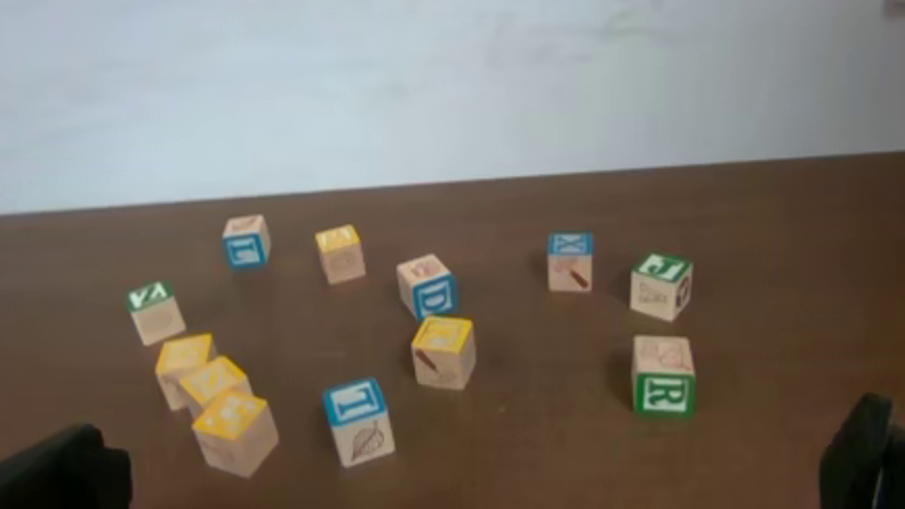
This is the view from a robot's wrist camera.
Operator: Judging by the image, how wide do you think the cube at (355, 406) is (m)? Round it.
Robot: 0.03 m
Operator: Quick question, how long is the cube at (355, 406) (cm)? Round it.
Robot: 4 cm
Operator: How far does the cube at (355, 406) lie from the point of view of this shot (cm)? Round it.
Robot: 37 cm
